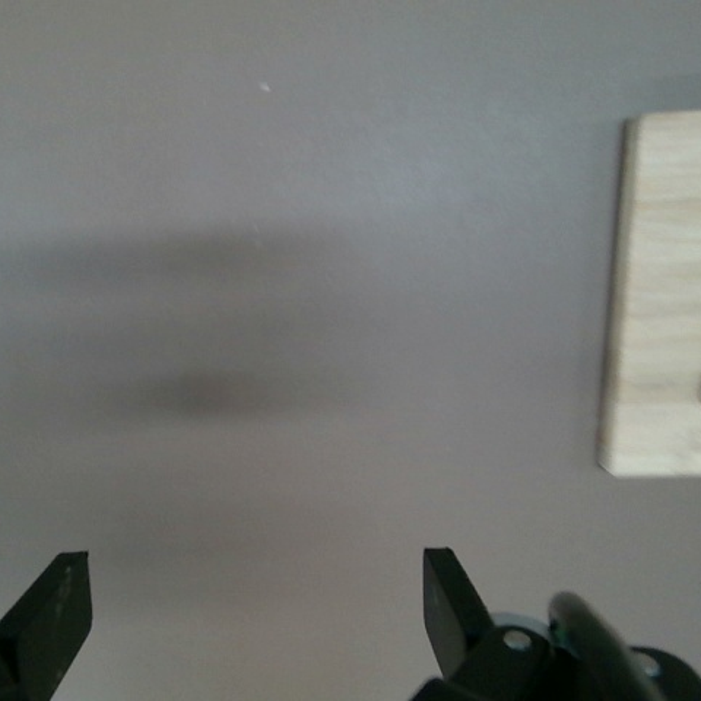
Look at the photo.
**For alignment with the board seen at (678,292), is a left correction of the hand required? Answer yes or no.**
no

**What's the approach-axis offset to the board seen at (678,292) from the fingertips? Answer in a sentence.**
Counting only the direction the gripper points, the board seen at (678,292) is ahead of the jaw tips by 204 millimetres.

